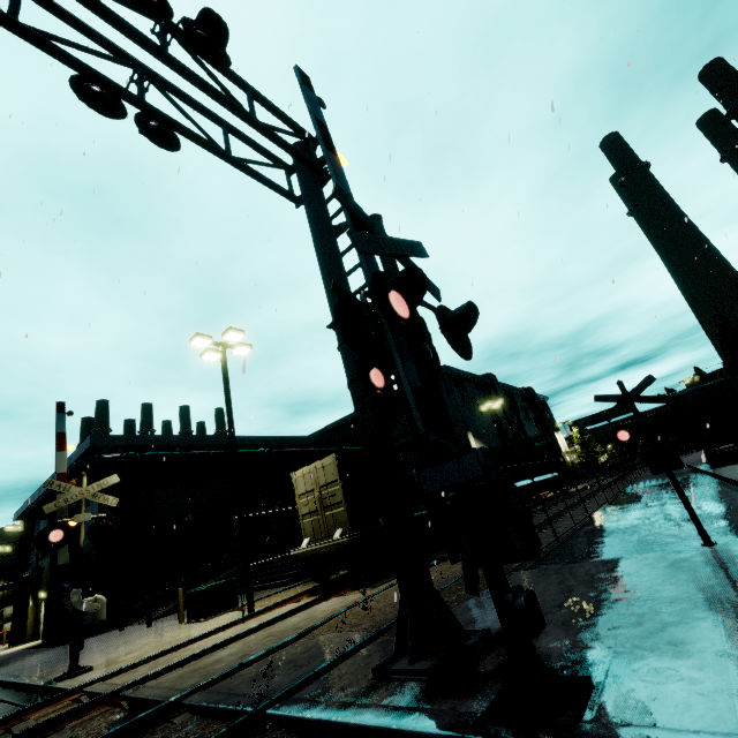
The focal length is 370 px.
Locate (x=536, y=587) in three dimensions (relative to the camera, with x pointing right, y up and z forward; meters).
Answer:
(2.76, -3.60, 6.07)

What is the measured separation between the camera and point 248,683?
528 centimetres

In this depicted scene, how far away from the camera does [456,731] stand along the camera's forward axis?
2.81 meters

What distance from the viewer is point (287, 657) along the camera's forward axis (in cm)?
598

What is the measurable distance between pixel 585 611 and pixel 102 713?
7918 millimetres

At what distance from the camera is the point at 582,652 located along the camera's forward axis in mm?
3541

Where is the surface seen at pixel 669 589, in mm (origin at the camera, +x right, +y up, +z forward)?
(3638, -2674, 4469)

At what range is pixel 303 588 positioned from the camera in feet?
52.2

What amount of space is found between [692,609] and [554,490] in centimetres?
2848

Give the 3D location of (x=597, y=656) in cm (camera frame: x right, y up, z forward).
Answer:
(210, -264, 338)

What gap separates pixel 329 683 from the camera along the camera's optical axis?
4477mm

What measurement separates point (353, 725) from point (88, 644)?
768 inches

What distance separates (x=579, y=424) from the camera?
67.6 m

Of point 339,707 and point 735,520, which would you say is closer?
point 339,707

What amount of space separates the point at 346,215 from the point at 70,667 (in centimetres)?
1303

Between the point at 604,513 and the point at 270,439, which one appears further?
the point at 270,439

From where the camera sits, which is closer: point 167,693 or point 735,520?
point 167,693

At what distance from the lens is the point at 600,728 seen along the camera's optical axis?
7.96ft

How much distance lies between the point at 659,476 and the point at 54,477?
137 feet

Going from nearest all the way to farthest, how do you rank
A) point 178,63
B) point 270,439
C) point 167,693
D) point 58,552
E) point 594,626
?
point 594,626, point 178,63, point 167,693, point 58,552, point 270,439

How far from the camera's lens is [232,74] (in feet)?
19.7

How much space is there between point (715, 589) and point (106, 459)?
26512 mm

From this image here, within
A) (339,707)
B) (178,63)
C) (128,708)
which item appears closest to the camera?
(339,707)
